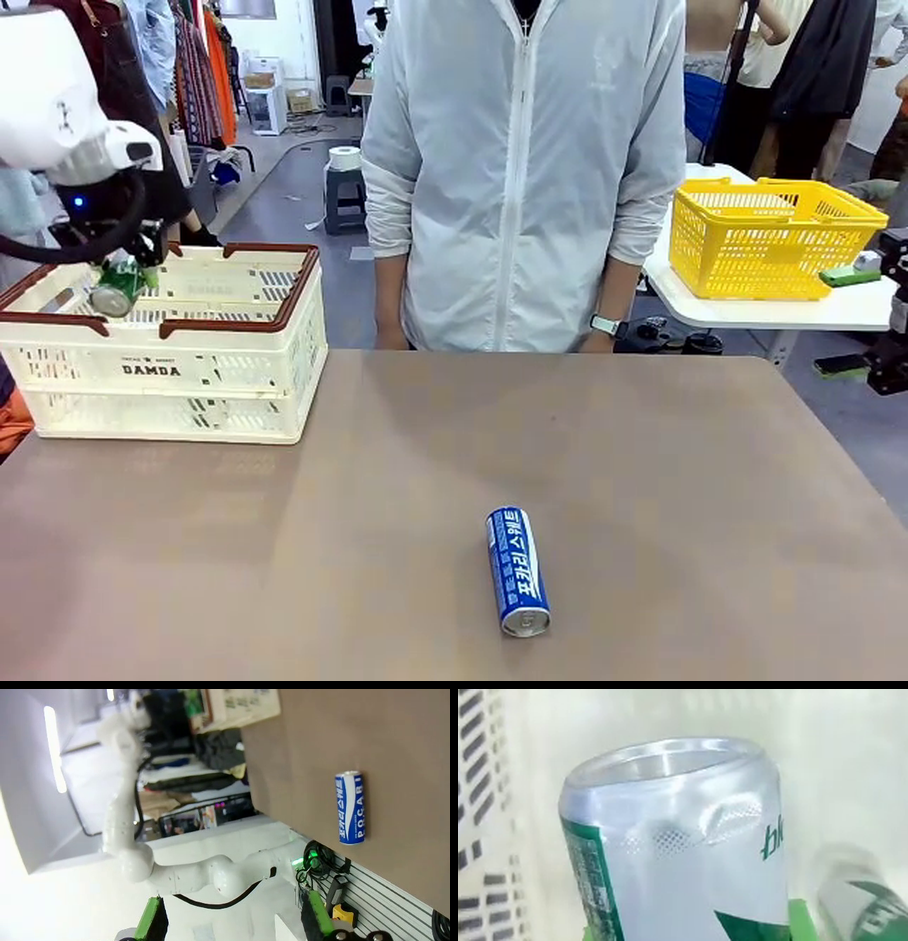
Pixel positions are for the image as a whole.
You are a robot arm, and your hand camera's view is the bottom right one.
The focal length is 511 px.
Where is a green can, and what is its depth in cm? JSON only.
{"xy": [684, 923], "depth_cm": 11.0}
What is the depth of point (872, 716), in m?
0.326
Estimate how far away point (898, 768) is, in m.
0.331
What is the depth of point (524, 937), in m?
0.322
